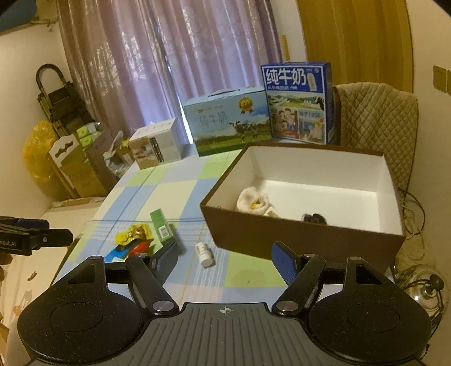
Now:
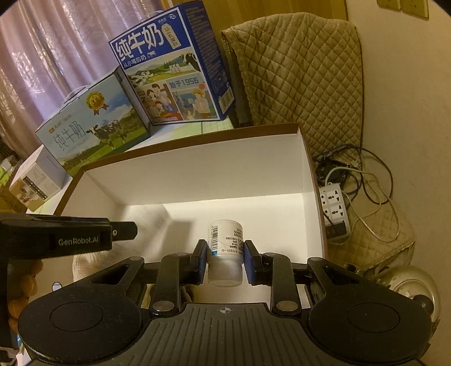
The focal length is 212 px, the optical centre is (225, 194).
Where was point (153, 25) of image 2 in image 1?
[301, 70]
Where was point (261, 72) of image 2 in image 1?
[353, 121]
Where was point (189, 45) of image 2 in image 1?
[322, 92]
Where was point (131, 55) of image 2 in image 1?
[277, 82]
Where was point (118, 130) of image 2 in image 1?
[253, 130]
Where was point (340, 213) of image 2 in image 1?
hidden
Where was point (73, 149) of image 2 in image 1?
[212, 131]
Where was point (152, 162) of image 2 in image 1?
[307, 153]
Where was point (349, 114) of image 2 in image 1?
[403, 164]
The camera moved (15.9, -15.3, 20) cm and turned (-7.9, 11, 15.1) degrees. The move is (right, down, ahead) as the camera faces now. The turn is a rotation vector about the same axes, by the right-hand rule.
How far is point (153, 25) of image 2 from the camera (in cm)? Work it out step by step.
In image 1: (301, 70)
Lens distortion: too large to triangulate
Depth ≈ 29.7 cm
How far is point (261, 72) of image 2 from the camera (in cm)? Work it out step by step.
In image 1: (353, 121)
Lens distortion: too large to triangulate
Depth ≈ 47.2 cm
